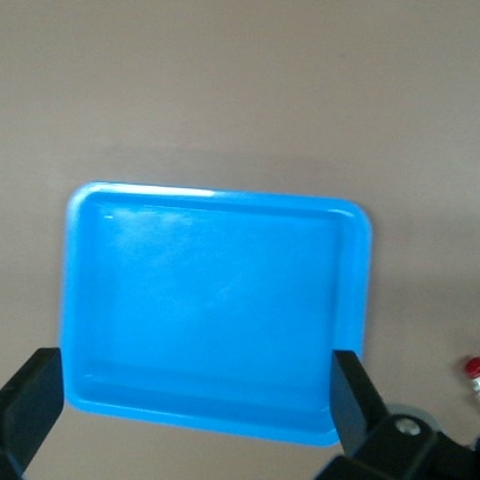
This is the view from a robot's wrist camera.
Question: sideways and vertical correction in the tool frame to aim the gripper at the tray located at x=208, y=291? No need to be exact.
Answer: left 1 cm, down 7 cm

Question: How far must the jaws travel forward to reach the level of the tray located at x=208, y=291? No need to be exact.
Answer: 35 cm

